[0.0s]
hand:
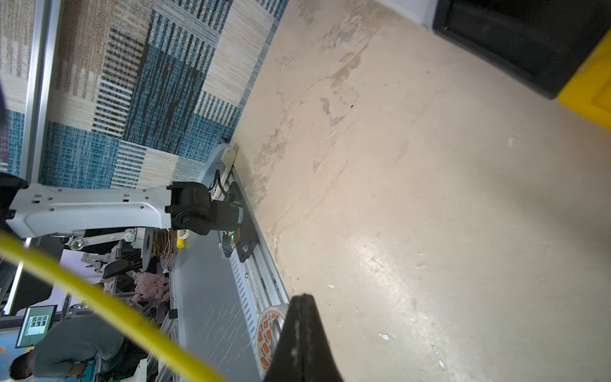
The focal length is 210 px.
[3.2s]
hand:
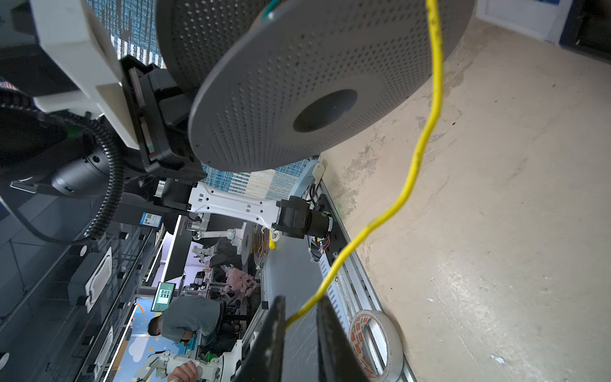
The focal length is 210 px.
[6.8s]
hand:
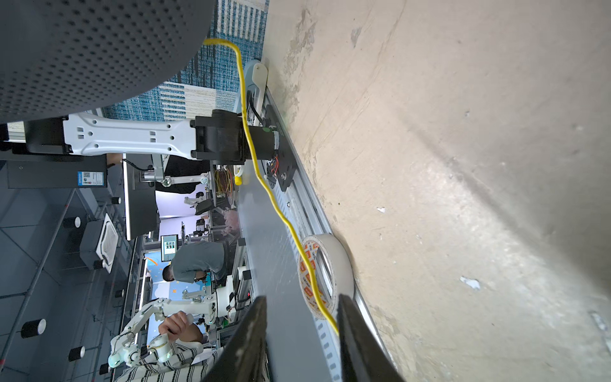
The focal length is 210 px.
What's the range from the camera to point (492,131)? about 12.0 cm
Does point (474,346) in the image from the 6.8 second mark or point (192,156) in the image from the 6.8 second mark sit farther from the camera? point (192,156) in the image from the 6.8 second mark
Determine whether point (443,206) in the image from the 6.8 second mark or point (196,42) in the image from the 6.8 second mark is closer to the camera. point (196,42) in the image from the 6.8 second mark
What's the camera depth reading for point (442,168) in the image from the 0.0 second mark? about 21.0 cm
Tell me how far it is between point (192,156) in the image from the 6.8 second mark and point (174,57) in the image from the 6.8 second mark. about 27.8 cm
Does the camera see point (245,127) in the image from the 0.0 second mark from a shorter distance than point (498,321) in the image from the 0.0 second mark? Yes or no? no
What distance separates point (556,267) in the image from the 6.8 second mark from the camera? about 10.0 cm
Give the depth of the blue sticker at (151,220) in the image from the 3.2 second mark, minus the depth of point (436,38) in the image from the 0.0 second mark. 65.9 cm
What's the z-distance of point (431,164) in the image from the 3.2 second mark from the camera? about 33.3 cm
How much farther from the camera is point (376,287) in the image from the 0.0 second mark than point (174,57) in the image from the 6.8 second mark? 12.2 cm
